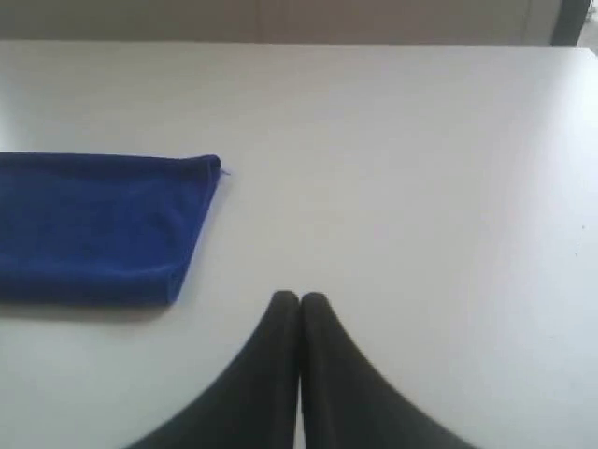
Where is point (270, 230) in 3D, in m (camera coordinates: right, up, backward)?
(-0.022, -0.022, -0.375)

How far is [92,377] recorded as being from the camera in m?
0.277

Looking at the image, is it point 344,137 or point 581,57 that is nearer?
point 344,137

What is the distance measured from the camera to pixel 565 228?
0.356m

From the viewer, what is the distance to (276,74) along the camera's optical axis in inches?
25.16

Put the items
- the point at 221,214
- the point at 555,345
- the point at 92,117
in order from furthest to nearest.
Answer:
the point at 92,117 → the point at 221,214 → the point at 555,345

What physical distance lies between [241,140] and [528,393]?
1.150ft

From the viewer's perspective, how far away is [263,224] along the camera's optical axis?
15.07 inches

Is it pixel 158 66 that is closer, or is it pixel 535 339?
pixel 535 339

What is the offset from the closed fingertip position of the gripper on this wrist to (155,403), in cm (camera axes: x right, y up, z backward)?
(-8.0, -8.1, -14.2)

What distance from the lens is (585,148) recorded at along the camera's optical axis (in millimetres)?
443

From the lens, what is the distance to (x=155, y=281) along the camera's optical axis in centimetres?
31.8

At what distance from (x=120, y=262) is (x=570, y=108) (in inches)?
19.04

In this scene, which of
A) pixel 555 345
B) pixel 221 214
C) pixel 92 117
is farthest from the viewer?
pixel 92 117

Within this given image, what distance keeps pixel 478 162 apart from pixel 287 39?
20.78 inches

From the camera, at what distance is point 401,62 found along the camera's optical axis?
646mm

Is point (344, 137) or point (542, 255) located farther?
point (344, 137)

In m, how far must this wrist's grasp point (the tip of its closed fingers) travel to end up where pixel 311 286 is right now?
0.206

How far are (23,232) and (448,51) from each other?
22.80 inches

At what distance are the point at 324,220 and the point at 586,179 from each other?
0.233 meters

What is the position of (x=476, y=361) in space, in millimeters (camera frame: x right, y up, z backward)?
(104, -92, -271)

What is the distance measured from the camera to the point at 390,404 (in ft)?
0.231

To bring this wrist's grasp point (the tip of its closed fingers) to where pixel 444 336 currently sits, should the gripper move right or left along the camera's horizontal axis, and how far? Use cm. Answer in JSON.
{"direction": "right", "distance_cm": 9.1}

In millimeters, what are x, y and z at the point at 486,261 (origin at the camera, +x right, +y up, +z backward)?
(136, -41, -334)

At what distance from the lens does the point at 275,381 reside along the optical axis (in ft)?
0.251

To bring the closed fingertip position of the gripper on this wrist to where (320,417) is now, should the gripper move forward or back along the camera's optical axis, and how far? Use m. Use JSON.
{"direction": "back", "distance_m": 0.054}

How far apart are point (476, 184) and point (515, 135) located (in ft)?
0.341
